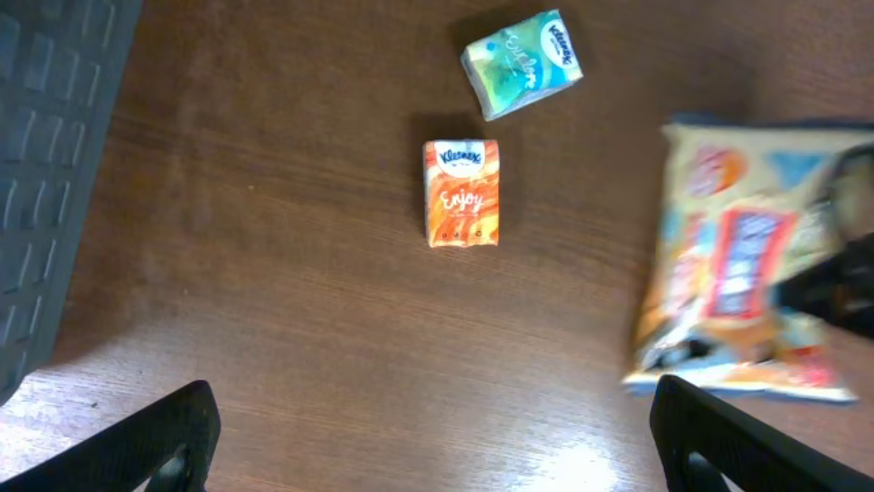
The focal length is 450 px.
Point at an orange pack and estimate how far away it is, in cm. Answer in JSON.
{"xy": [462, 194], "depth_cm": 31.0}
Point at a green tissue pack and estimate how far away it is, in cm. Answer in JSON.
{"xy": [523, 62], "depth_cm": 30.7}
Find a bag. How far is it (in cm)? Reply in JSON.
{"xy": [739, 274], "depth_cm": 36.6}
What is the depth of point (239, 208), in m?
0.323
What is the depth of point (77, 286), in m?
0.314
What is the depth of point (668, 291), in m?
0.366
